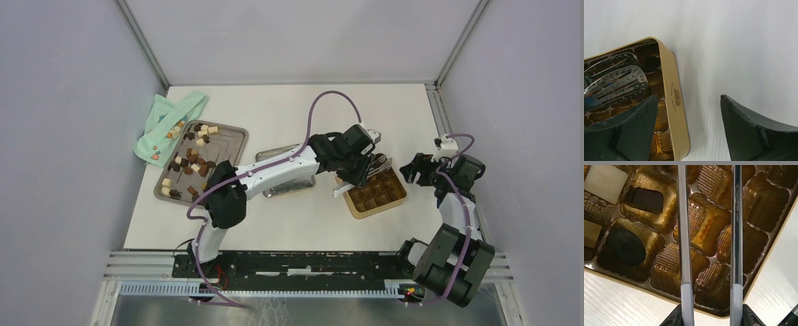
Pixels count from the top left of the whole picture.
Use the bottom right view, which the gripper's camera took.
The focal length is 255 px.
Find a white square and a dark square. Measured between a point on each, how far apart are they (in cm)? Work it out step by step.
White square: at (604, 178), depth: about 19.6 cm
Dark square: at (645, 199), depth: about 20.4 cm
Difference in the image plane: about 3.3 cm
Depth difference = 20.4 - 19.6 = 0.8 cm
Straight-line distance = sqrt(difference in the image plane^2 + depth difference^2) = sqrt(3.3^2 + 0.8^2) = 3.4 cm
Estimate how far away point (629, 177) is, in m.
0.199
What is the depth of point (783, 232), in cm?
30.2
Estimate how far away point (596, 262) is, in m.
0.187
